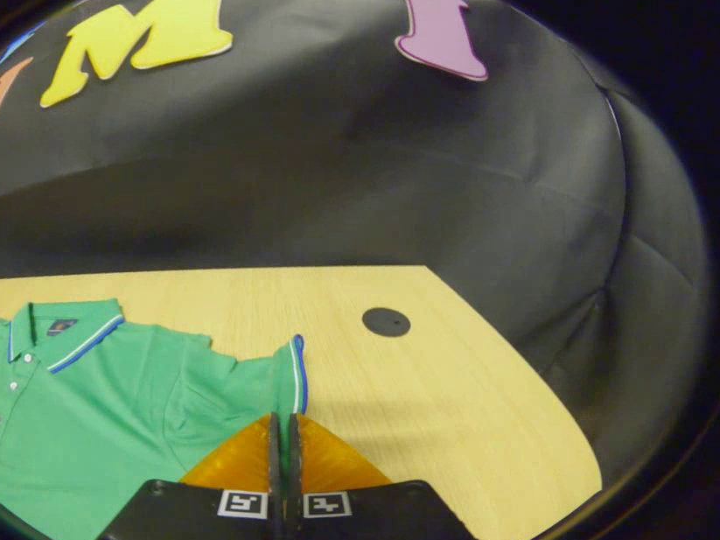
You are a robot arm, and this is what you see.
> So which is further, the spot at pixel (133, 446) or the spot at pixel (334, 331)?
The spot at pixel (334, 331).
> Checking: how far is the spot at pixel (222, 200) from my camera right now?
Around 32.4 cm.
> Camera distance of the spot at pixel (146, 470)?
Around 8.7 cm.
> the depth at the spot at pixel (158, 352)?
Around 18.3 cm.
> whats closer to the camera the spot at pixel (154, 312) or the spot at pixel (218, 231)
The spot at pixel (154, 312).
